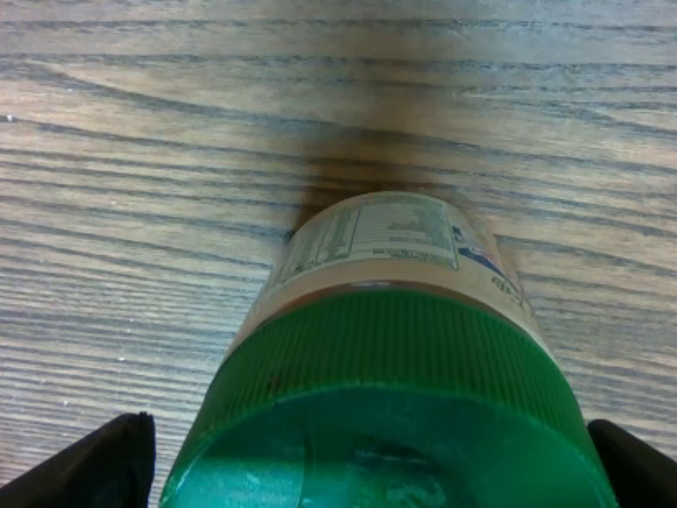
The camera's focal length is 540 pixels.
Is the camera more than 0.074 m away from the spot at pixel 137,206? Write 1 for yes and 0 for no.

1

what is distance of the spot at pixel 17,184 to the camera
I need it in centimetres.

15 cm

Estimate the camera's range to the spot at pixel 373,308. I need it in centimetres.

8 cm

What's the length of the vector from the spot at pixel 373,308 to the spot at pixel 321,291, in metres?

0.01 m

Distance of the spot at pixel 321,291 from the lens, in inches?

3 in

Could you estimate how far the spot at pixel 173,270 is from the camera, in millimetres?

155 mm

